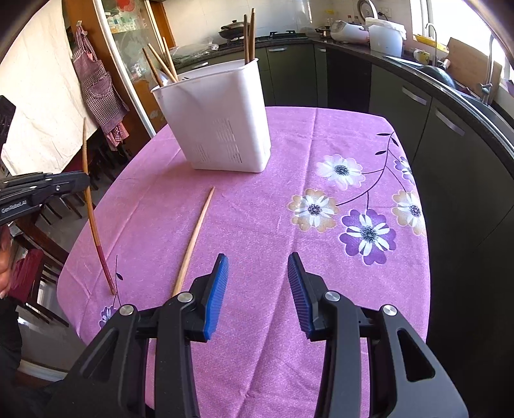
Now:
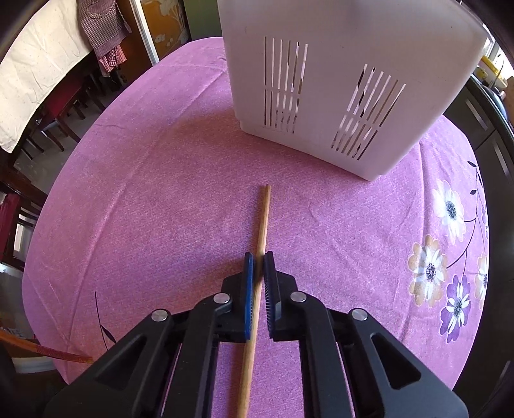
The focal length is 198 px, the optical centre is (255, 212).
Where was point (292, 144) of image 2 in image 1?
[214, 167]
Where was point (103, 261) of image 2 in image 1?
[124, 239]
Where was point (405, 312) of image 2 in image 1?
[290, 235]
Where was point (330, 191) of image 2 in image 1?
[233, 183]
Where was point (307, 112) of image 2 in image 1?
[207, 147]
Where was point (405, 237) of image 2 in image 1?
[285, 193]
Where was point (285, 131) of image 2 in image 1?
[208, 161]
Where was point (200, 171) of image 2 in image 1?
[174, 190]
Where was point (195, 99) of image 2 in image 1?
[174, 157]
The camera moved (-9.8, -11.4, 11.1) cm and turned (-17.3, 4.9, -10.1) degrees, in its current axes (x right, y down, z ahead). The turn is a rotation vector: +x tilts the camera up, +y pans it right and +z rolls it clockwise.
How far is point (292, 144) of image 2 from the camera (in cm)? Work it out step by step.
In image 1: (214, 167)
Lens distortion: small
Without the rotation = (214, 167) rotated by (17.3, -4.9, 10.1) degrees = (205, 86)
Disparity in x = 205 - 292 = -87 px
Pixels from centre = 205 - 255 = -50 px
Depth = (focal length * move right - pixels from centre * move ahead) / disparity = (198 * (-9.8) - (-50) * 11.1) / (-87) = (-1940.4 - (-555)) / (-87) = -1385.4 / (-87) = 15.9 cm
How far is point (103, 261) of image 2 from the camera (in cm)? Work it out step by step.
In image 1: (124, 239)
Lens distortion: too large to triangulate
Depth ≈ 12.8 cm
